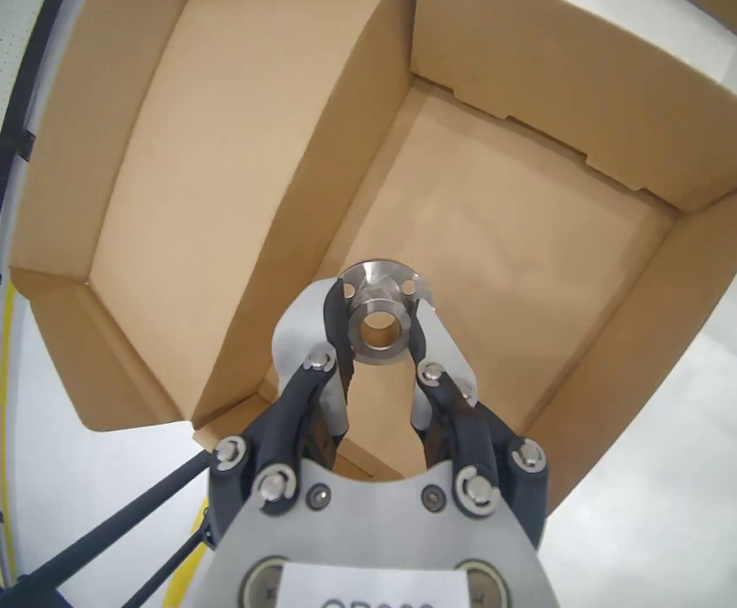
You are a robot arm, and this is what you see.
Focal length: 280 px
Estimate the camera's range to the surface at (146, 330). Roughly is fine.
20 cm

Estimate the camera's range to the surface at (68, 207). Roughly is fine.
23 cm

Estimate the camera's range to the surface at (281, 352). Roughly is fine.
10 cm

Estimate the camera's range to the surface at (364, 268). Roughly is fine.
13 cm

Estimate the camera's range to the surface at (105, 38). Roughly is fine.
19 cm

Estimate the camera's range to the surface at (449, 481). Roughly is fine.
6 cm

